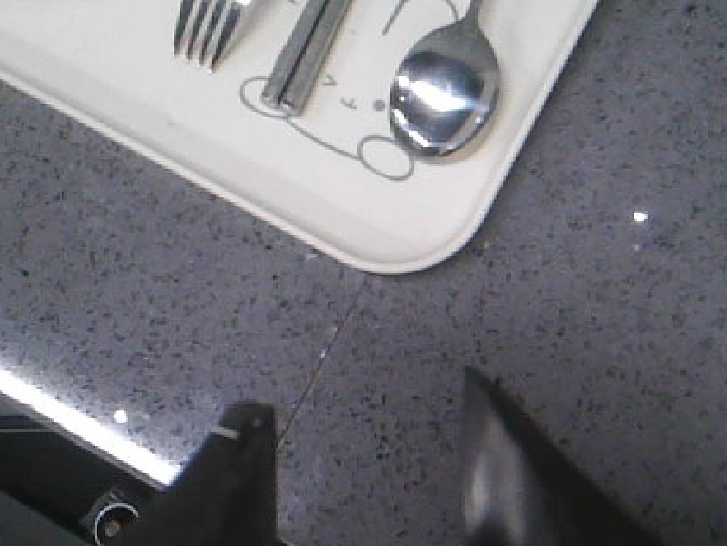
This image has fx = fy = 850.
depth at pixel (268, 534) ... 0.107 m
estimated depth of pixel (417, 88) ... 0.295 m
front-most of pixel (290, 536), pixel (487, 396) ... pixel (487, 396)
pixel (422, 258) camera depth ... 0.275 m
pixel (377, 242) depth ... 0.285 m
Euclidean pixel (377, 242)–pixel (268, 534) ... 0.184 m
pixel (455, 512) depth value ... 0.270 m
